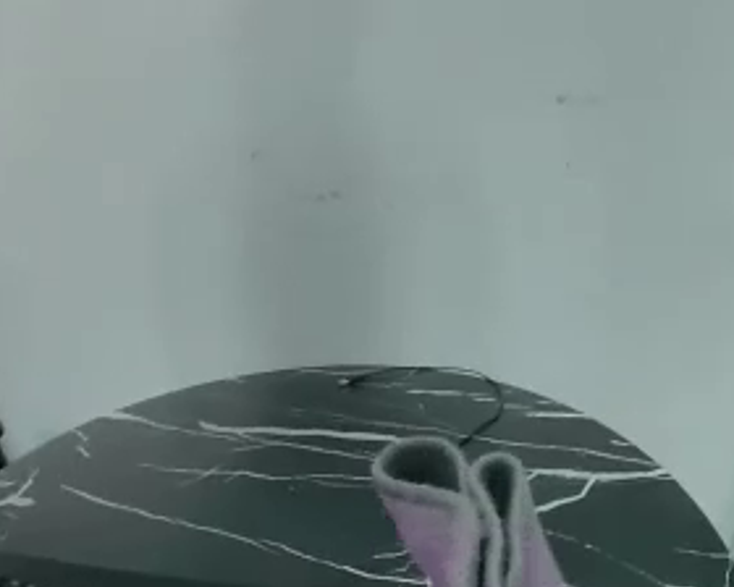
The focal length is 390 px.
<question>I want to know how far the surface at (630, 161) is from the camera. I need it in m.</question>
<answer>0.508 meters.</answer>
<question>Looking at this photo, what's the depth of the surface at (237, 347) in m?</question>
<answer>0.755 meters.</answer>
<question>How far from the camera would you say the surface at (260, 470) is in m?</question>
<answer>0.378 meters.</answer>
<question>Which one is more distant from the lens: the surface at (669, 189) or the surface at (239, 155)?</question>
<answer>The surface at (239, 155).</answer>
